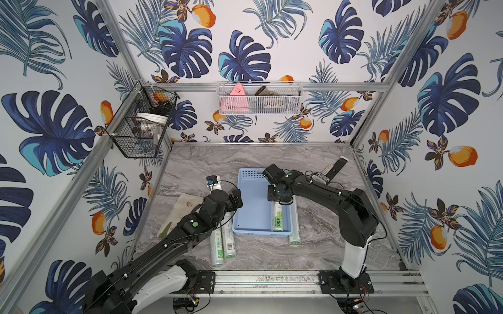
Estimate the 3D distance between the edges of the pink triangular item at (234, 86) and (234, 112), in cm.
11.6
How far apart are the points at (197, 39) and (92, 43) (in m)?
0.37
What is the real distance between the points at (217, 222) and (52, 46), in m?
0.68
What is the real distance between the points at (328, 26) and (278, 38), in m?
0.20
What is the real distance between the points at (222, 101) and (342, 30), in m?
0.58
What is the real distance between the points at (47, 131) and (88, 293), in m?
0.43
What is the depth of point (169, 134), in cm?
120.8
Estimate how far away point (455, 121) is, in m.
0.65
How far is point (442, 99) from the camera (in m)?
0.69
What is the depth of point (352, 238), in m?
0.51
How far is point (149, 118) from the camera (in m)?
0.81
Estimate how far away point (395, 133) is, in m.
0.93
